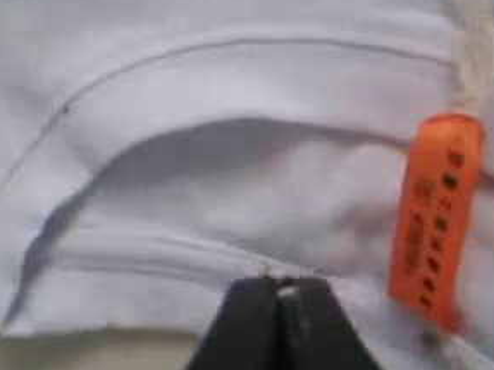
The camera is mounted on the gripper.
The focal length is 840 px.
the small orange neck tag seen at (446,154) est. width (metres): 0.014
